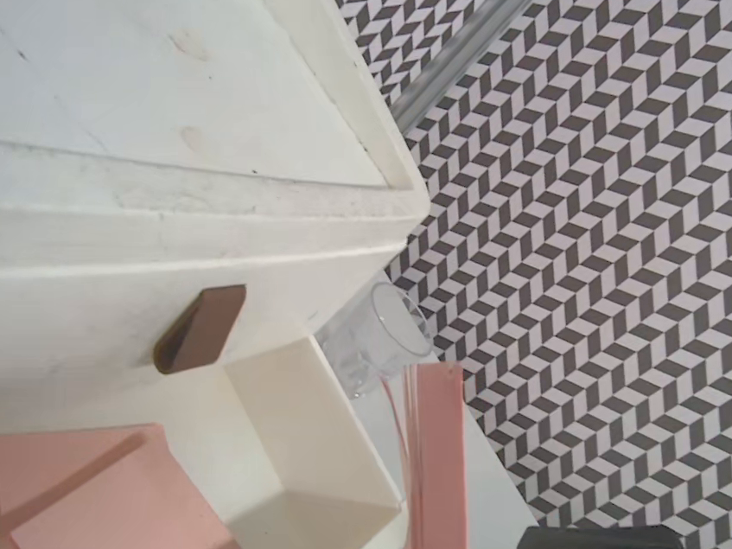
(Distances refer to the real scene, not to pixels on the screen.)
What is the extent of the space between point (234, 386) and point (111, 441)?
9.1cm

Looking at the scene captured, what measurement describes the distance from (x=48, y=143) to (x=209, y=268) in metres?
0.062

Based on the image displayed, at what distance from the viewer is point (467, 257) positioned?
0.829 meters

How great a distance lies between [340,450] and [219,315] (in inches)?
5.82

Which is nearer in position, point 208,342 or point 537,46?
point 208,342

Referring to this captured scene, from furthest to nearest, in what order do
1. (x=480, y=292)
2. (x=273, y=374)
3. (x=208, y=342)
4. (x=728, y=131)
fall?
(x=480, y=292) > (x=728, y=131) > (x=273, y=374) > (x=208, y=342)

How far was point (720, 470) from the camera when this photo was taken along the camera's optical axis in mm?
682

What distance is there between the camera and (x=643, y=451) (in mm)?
726

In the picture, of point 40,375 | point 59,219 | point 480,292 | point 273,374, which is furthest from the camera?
point 480,292

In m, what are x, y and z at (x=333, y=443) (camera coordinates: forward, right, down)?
(0.349, -0.017, 0.095)

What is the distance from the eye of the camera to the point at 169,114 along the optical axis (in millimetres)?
204

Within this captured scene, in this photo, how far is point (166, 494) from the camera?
0.976 feet

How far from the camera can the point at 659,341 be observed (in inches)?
27.77

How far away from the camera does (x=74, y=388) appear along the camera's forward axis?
21.7 cm

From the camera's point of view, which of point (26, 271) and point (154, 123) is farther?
point (154, 123)

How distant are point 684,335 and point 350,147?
56.9 centimetres

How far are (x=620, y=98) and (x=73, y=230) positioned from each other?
715mm

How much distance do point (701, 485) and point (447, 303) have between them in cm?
39.1

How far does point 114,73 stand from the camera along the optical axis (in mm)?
196

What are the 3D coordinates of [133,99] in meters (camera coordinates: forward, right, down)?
(0.194, -0.074, -0.053)

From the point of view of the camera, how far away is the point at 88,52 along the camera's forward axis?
0.192 meters

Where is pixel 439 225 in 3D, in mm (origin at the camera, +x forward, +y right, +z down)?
(846, 114, -66)

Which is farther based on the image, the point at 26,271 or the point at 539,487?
the point at 539,487
